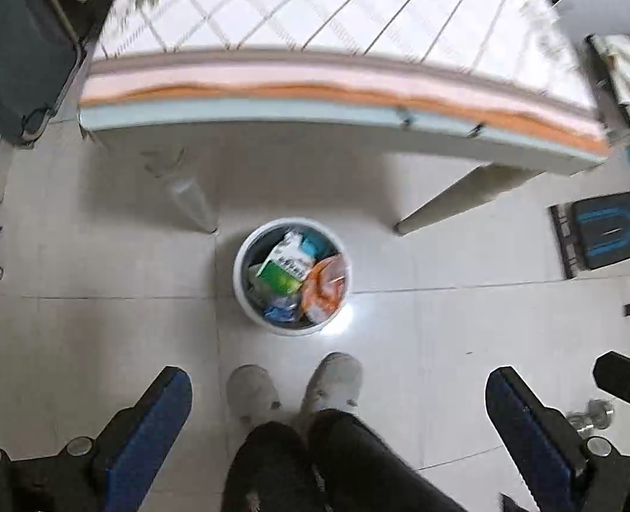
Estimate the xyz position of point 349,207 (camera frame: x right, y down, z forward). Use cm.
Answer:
(10.1, -14.1, 104.7)

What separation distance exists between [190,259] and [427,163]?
0.786 metres

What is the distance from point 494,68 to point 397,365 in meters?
0.837

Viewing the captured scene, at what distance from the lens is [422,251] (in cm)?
106.2

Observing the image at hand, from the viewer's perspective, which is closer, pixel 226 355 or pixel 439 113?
pixel 439 113

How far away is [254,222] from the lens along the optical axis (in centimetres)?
99.9

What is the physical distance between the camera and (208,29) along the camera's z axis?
31.4 cm

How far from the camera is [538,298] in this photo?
3.657 feet

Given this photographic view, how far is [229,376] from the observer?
3.020ft

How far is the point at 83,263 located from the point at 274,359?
61.7 centimetres

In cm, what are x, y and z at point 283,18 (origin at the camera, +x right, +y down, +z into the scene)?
(-3.7, -25.5, 33.0)

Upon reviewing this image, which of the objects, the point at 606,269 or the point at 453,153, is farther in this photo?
the point at 606,269

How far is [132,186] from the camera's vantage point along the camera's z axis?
95.4cm

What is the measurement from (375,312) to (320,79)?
0.783 meters

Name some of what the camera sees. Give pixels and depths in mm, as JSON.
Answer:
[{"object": "white round trash bin", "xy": [245, 300], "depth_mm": 723}, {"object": "green-and-white carton", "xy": [285, 268], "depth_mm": 719}, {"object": "orange wrapper", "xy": [328, 292], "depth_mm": 728}, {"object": "black-and-blue bench", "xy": [624, 229], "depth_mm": 1094}]

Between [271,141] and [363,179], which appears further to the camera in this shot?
[363,179]

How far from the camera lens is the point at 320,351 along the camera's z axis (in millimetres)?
972

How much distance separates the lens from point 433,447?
973mm
